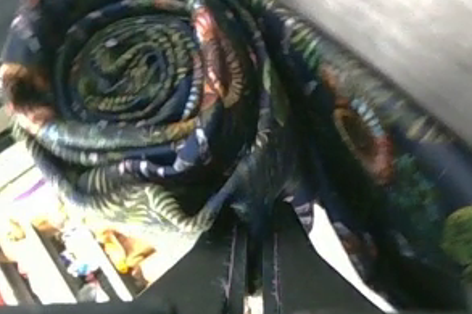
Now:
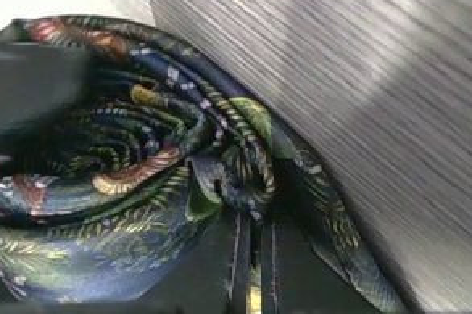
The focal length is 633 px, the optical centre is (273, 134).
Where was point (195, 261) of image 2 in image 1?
on the gripper
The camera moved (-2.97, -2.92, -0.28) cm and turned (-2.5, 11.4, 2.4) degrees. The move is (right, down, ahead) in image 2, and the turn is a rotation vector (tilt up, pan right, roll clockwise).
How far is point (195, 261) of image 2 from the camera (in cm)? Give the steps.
In image 1: it moves with the camera, so can't triangulate
Estimated depth ≈ 10.1 cm
